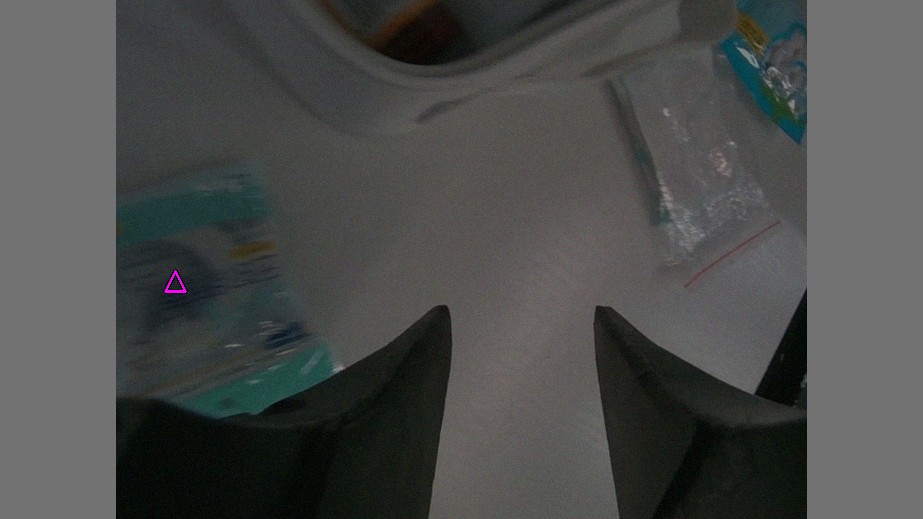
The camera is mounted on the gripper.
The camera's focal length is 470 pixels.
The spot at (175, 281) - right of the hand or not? no
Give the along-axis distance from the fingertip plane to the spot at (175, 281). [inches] 0.6 inches
